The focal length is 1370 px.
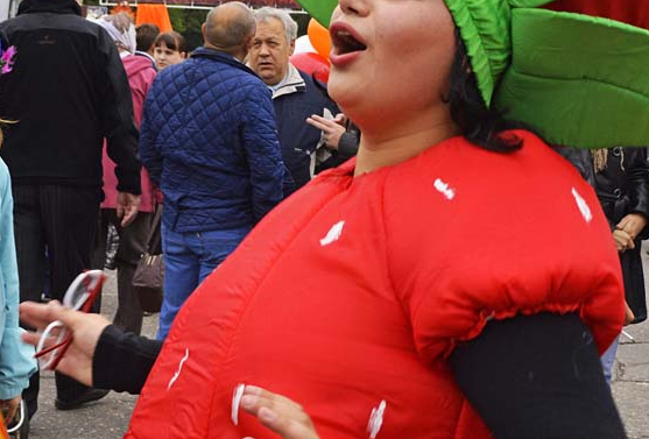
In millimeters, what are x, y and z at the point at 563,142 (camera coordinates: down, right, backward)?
(-103, 319, -1827)

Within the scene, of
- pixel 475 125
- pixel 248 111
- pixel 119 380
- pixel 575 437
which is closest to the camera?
pixel 575 437

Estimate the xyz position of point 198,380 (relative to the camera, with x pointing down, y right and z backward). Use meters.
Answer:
(0.21, -0.16, -1.79)

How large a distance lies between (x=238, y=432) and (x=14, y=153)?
469cm

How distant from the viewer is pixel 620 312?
1.63 metres

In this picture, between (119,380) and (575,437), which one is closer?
(575,437)

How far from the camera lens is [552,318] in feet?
5.08

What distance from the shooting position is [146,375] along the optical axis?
7.07 feet

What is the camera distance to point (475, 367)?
5.06 ft

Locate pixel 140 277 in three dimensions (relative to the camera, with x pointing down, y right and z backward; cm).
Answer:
(31, -97, -719)

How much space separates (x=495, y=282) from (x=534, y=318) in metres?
0.07

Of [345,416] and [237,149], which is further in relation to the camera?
[237,149]

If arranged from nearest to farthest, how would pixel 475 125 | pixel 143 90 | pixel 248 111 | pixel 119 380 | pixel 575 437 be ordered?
pixel 575 437 → pixel 475 125 → pixel 119 380 → pixel 248 111 → pixel 143 90

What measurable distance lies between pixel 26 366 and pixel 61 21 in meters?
2.74

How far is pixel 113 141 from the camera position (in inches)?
255

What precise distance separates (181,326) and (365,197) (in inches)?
13.7

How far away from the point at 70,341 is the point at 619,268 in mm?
953

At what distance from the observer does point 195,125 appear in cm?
612

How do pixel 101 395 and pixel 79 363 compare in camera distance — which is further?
pixel 101 395

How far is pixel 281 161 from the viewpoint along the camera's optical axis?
611cm

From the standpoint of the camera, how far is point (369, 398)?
1.63 m

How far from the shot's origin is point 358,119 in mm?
1819

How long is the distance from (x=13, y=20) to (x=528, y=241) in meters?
5.16
